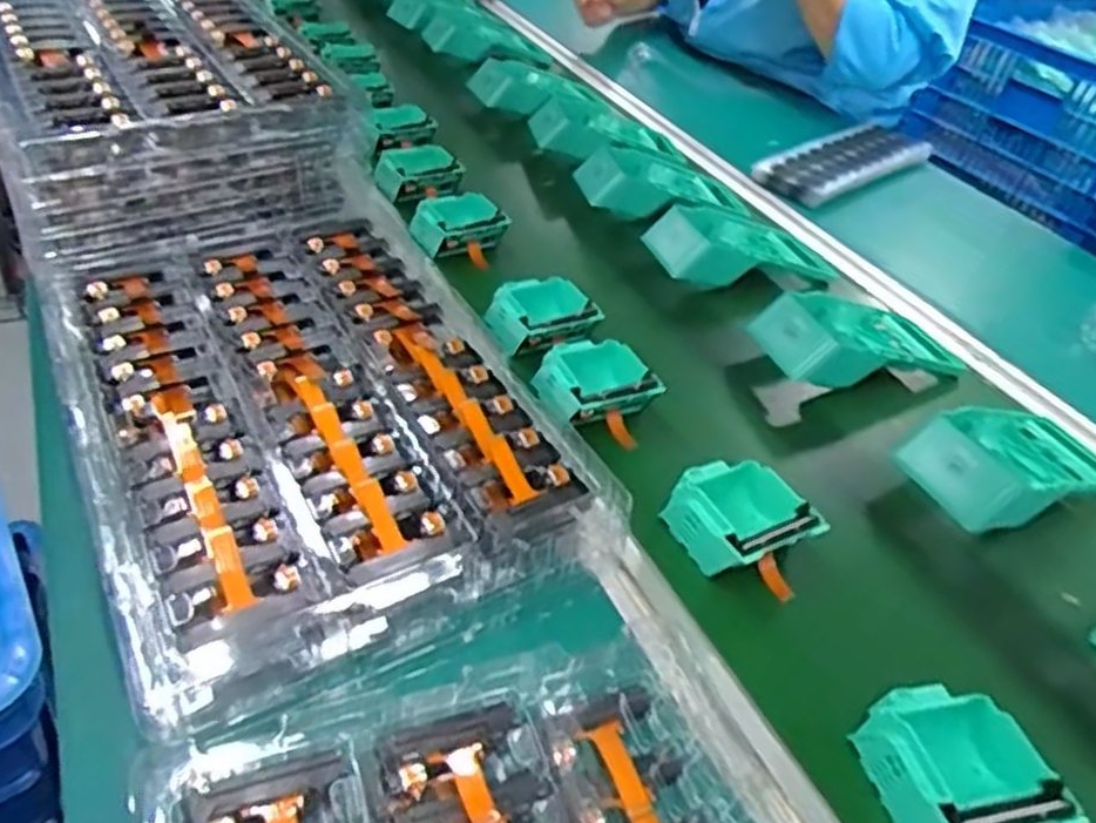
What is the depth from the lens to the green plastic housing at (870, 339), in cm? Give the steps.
Edge pixels: (755, 317), (962, 374)
True span parallel to the image plane ≈ 18.7 cm
Span in pixels = √((962 - 755)² + (374 - 317)²) = 215 px
Focal length ≈ 820 px
Depth = focal length · true span / span in pixels = 820 · 18.7 / 215 = 71.3 cm
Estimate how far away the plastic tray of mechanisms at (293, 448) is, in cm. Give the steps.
Edge pixels: (110, 618), (619, 491)
True span parallel to the image plane ≈ 34.4 cm
Span in pixels = √((619 - 110)² + (618 - 491)²) = 525 px
Depth = focal length · true span / span in pixels = 820 · 34.4 / 525 = 53.7 cm
